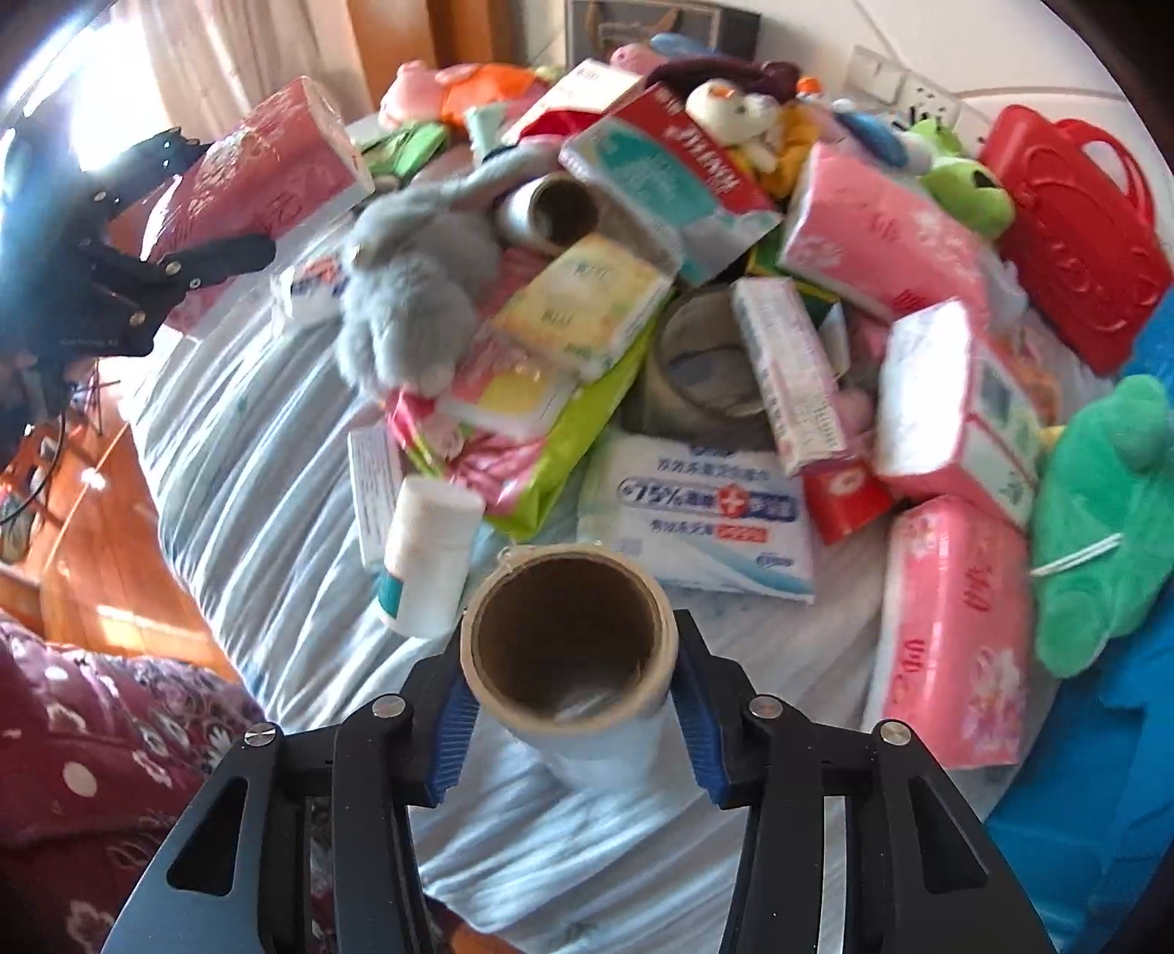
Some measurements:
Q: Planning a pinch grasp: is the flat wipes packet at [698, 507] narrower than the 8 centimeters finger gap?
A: Yes.
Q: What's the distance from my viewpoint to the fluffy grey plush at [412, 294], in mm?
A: 177
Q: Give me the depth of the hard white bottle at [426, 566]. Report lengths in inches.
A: 6.3
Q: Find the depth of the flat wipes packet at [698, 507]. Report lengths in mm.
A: 189
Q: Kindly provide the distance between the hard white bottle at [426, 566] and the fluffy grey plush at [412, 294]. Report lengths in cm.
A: 11.9
